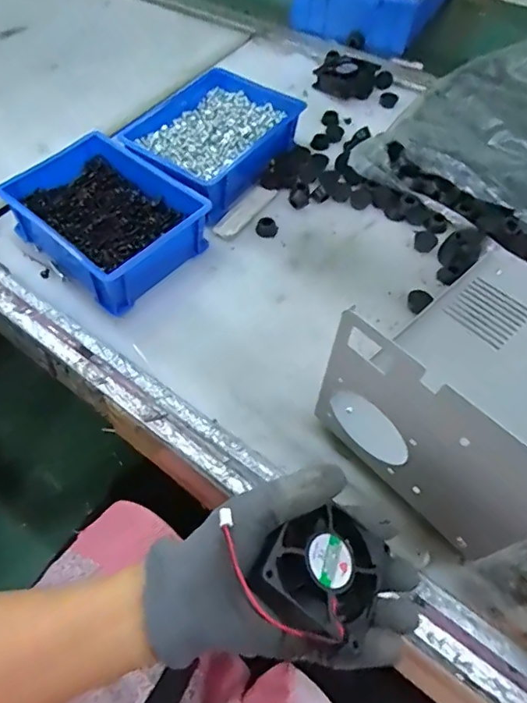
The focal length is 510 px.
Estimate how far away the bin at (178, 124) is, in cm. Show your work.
Edges: (116, 138), (305, 103)
Physical size ≈ 24.1 cm
Apparent size = √((305 - 116)² + (138 - 103)²) = 192 px
Depth = focal length × physical size / apparent size = 510 × 24.1 / 192 = 64.0 cm
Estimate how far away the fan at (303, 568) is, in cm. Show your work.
Edges: (227, 552), (389, 552)
Physical size ≈ 9.9 cm
Apparent size = 389 - 227 = 162 px
Depth = focal length × physical size / apparent size = 510 × 9.9 / 162 = 31.2 cm
